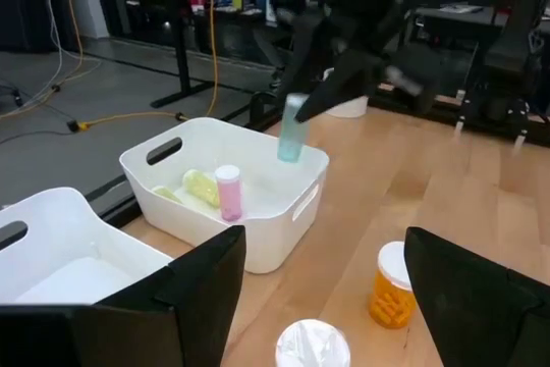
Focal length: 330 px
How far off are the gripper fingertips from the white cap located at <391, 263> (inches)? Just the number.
6.5
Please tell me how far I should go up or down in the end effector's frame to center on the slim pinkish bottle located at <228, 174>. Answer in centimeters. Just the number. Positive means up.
-5.0
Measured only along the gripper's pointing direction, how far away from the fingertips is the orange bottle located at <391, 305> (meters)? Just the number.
0.121
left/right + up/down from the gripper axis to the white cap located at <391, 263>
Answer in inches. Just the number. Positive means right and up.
[2.5, -3.5]
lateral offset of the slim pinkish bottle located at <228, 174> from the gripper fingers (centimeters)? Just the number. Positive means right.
-8.2
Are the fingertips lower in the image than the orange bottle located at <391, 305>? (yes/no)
no
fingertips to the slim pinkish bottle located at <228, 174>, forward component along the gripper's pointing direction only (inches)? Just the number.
9.1
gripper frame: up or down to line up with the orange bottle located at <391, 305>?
down
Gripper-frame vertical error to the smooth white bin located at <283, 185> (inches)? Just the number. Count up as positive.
-3.3
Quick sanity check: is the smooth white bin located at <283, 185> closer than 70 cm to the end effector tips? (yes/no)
yes
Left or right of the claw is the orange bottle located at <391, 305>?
right
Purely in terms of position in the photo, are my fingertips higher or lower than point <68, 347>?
higher
